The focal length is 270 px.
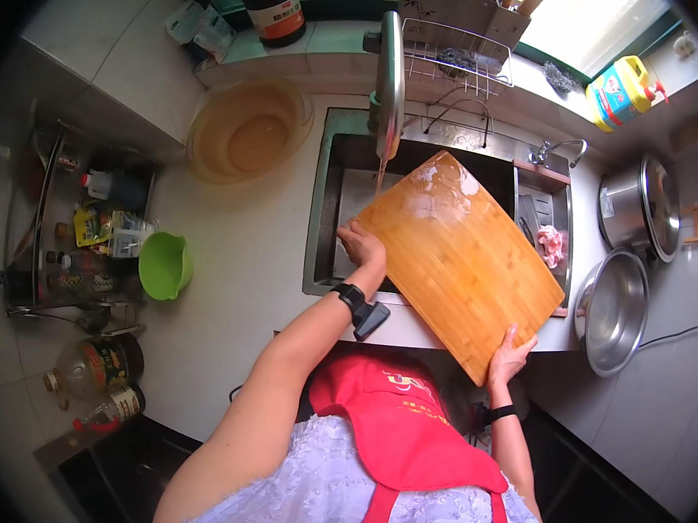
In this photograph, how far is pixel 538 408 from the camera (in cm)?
88.1

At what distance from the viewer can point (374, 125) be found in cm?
54.0

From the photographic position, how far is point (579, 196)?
21.32 inches

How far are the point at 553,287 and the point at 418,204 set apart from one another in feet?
1.248

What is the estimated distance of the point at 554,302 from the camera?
1.614 feet

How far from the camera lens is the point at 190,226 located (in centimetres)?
58.3

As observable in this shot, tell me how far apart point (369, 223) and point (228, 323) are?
0.393m

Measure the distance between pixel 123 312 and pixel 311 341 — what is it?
53.7 centimetres

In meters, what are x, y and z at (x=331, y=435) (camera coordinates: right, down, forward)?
(-0.019, 0.182, 0.240)

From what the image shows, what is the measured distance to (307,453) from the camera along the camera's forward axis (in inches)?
7.45

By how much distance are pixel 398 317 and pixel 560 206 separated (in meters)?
0.562

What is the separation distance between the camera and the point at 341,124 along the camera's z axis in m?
0.578

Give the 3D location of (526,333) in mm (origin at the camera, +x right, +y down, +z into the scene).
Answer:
(400, 157, 494)

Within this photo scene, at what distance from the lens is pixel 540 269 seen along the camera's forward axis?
508 mm

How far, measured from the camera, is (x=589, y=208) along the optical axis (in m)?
0.538

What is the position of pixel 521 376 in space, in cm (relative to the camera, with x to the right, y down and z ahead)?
(91.9, 60.5, 112.6)

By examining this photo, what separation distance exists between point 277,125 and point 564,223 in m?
0.782

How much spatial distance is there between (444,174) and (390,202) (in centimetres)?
14.8
